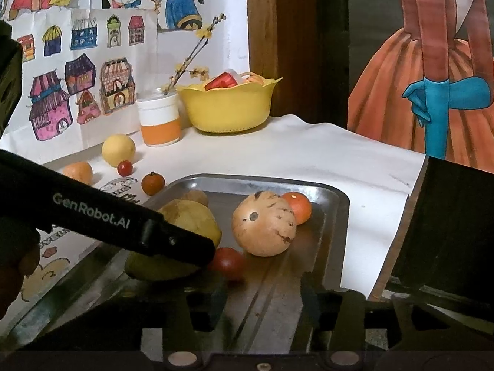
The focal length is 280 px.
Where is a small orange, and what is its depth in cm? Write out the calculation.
Location: (299, 201)
Endpoints: (292, 192), (307, 220)
Apparent size = sqrt((307 - 292)^2 + (220 - 192)^2) = 32 px
True size ≈ 3.0 cm
Distance = focal length * true size / apparent size = 280 * 3.0 / 32 = 26.2 cm
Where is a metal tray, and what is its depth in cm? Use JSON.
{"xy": [260, 318], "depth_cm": 16.3}
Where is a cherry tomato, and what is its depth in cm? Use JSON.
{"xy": [229, 261], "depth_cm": 19.1}
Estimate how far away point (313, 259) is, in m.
0.210
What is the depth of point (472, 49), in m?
0.464
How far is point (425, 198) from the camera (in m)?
0.736
